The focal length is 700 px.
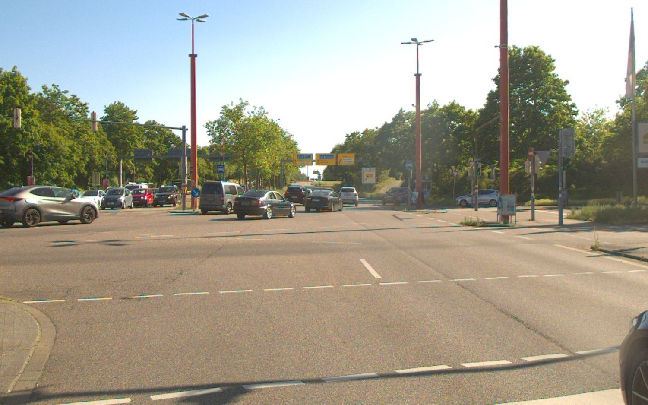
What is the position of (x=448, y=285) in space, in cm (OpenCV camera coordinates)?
(206, 130, 1166)

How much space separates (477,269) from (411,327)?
6.24 m

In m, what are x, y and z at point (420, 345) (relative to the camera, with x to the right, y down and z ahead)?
(0.97, 1.38, 7.13)

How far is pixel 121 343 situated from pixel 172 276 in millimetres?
5138

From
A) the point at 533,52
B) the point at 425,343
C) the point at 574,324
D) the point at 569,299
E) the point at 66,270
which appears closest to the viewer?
the point at 425,343

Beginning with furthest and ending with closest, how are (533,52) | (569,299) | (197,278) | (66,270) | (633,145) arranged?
(533,52)
(633,145)
(66,270)
(197,278)
(569,299)

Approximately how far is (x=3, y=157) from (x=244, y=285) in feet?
241

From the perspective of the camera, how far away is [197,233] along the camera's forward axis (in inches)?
905

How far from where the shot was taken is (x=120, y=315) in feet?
28.4

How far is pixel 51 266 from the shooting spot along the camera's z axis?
1366 cm

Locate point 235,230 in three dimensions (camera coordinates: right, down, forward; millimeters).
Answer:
(-3236, 961, 25334)

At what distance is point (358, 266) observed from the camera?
46.2 ft

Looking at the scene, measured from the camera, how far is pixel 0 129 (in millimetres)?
61427

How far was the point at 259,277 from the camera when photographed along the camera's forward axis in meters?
12.2

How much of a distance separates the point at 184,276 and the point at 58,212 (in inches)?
720

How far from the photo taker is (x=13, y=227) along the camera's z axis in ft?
88.5

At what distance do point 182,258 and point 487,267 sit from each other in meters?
6.45

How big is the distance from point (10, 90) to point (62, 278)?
5740 cm

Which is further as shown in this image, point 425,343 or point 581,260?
point 581,260

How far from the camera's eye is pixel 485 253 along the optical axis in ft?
56.0

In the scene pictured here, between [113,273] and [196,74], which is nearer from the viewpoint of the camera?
[113,273]

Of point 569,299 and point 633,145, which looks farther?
point 633,145

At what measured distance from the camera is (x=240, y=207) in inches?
1310
